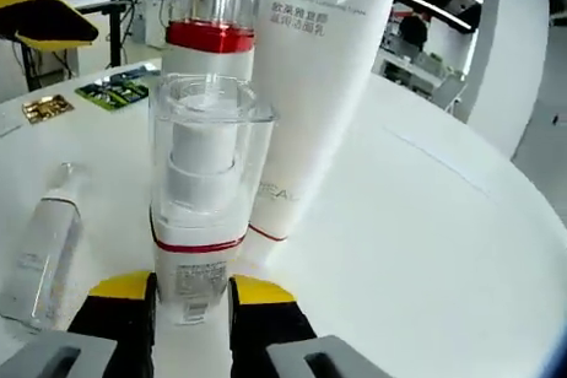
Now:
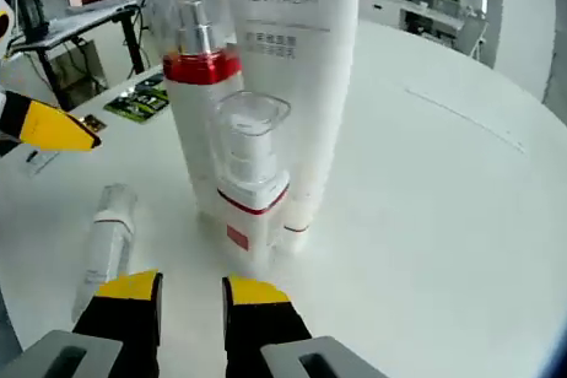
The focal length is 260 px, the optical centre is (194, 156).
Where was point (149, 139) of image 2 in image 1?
[115, 128]
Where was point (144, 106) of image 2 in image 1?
[117, 96]
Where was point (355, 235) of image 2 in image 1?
[331, 257]
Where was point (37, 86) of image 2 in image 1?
[10, 67]
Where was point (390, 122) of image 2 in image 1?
[367, 156]
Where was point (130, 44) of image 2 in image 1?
[113, 41]
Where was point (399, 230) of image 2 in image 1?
[375, 258]
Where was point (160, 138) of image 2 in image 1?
[127, 128]
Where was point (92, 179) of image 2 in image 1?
[48, 157]
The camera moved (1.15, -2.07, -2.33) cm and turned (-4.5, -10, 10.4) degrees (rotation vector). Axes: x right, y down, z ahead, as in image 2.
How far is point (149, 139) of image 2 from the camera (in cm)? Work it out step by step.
In image 1: (115, 128)
Lens distortion: small
Without the rotation = (115, 128) rotated by (4.5, 10, -10.4) degrees = (156, 119)
Disparity in y = 119 - 139 = -20 px
Pixels from centre = 119 - 156 = -37 px
Depth = (focal length * move down - pixels from centre * move ahead) / disparity = (260 * (-2.07) - (-37) * (-2.33)) / (-20) = (-538.2 - 86.21) / (-20) = -624.41 / (-20) = 31.2 cm
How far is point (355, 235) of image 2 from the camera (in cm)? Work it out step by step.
In image 1: (331, 257)
Lens distortion: too large to triangulate
Depth ~ 16.6 cm
